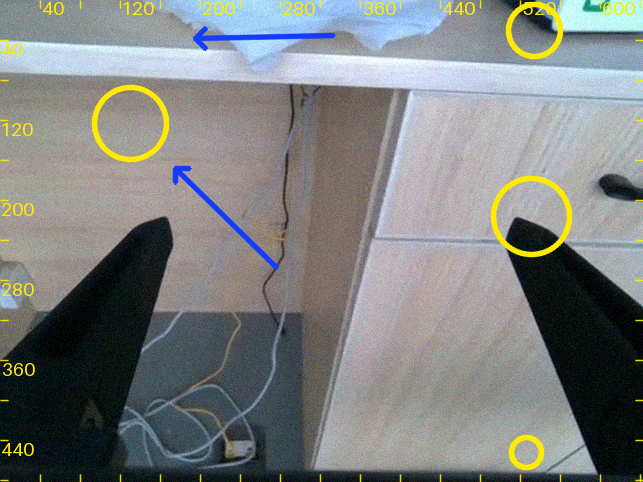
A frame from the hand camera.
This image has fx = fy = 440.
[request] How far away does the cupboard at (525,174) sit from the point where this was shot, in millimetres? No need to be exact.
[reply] 324
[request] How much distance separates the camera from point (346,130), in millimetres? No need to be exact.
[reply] 486
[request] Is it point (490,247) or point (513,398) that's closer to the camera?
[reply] point (490,247)
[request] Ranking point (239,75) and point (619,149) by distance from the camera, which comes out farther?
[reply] point (619,149)
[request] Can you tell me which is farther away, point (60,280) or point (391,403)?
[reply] point (60,280)
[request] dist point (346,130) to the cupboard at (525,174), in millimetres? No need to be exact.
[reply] 212
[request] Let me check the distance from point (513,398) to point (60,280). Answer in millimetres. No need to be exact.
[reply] 1071
